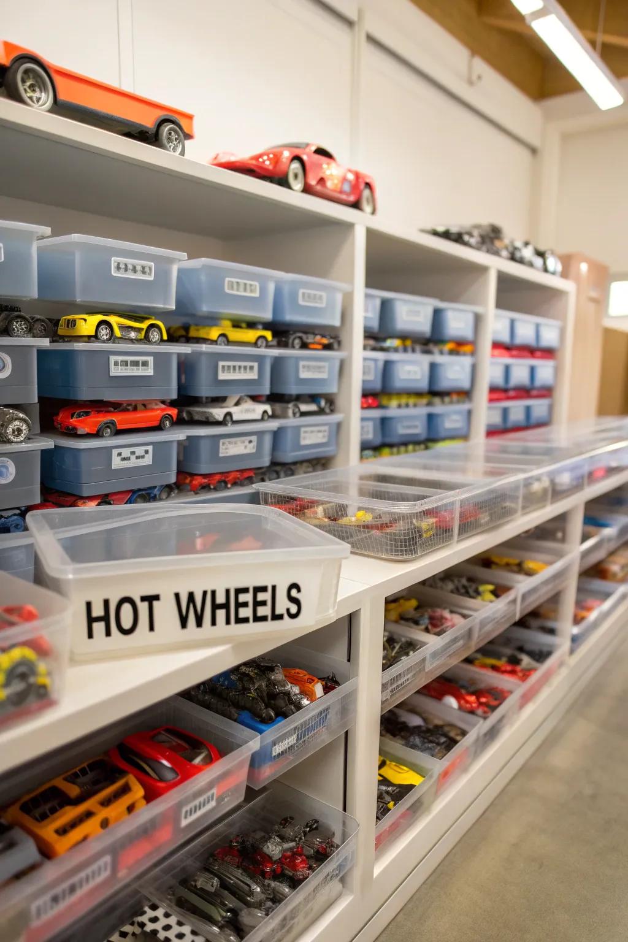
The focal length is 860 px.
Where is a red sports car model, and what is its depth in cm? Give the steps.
Location: (306, 173)
Edges: (216, 154), (374, 191)
Apparent size = sqrt((374 - 216)**2 + (191 - 154)**2) = 162 px
Actual size ~ 27.1 cm
Depth = focal length * actual size / apparent size = 860 * 27.1 / 162 = 143.9 cm
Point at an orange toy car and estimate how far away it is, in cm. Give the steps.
Location: (76, 806)
Edges: (22, 829), (137, 780)
Apparent size = sqrt((137 - 22)**2 + (829 - 780)**2) = 125 px
Actual size ~ 14.0 cm
Depth = focal length * actual size / apparent size = 860 * 14.0 / 125 = 96.3 cm
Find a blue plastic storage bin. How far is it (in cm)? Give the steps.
Location: (107, 273)
Edges: (37, 262), (176, 281)
Apparent size = sqrt((176 - 37)**2 + (281 - 262)**2) = 140 px
Actual size ~ 19.1 cm
Depth = focal length * actual size / apparent size = 860 * 19.1 / 140 = 117.3 cm
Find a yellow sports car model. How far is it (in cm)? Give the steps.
Location: (113, 327)
Edges: (58, 325), (165, 330)
Apparent size = sqrt((165 - 58)**2 + (330 - 325)**2) = 107 px
Actual size ~ 14.6 cm
Depth = focal length * actual size / apparent size = 860 * 14.6 / 107 = 117.3 cm
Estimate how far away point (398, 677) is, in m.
1.22
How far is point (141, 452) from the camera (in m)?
1.24
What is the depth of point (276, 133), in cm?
185.4
